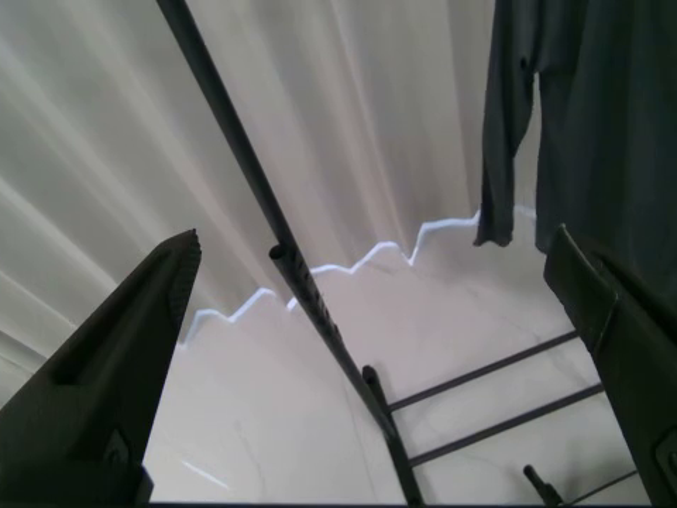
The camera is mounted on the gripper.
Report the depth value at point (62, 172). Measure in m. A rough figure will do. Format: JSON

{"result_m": 1.01}

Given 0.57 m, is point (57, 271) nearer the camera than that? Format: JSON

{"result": false}

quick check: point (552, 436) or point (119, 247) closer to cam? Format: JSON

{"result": "point (552, 436)"}

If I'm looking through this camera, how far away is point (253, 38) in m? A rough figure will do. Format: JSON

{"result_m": 0.94}

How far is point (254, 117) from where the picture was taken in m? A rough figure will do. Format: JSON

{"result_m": 1.07}

